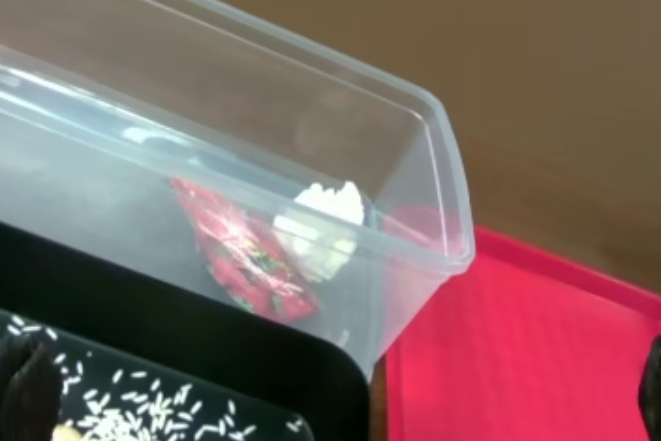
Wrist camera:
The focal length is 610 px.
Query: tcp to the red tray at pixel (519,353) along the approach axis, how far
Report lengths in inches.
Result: 8.8 inches
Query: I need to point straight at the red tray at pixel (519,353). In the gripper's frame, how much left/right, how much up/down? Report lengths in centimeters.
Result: right: 10.8 centimeters, down: 21.6 centimeters
